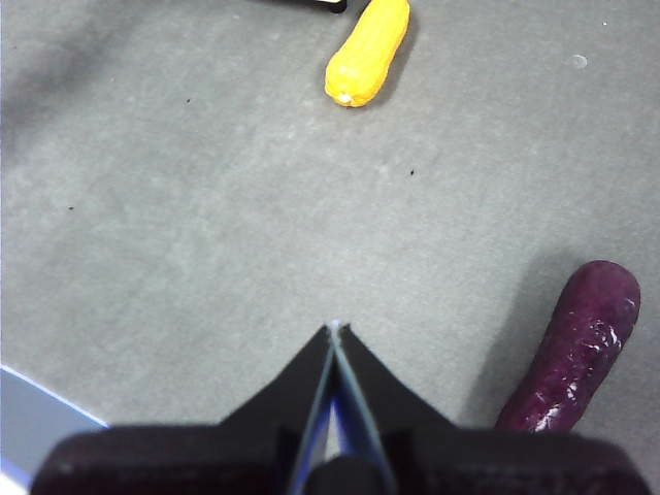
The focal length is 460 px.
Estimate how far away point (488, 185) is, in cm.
35.0
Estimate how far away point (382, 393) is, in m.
0.091
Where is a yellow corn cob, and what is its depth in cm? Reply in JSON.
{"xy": [368, 53], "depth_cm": 37.2}
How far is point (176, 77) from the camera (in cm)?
43.1
